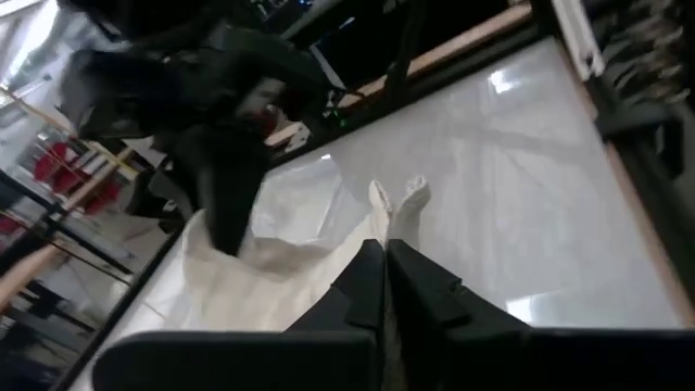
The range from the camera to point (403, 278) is 8 cm.
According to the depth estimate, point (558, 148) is 30 cm from the camera.
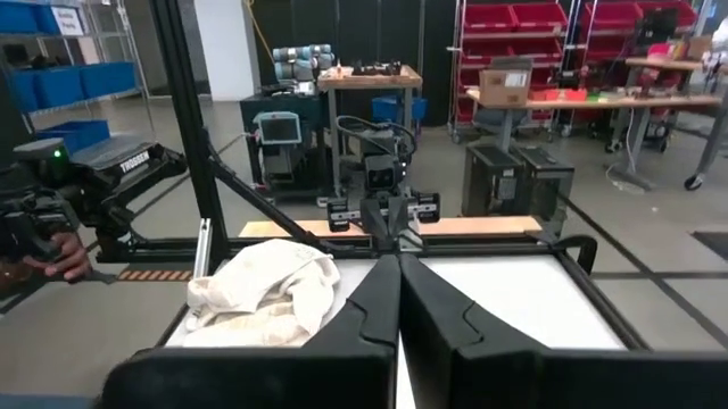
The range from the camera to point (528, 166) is 218 cm.
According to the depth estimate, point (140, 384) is 4 cm from the camera.
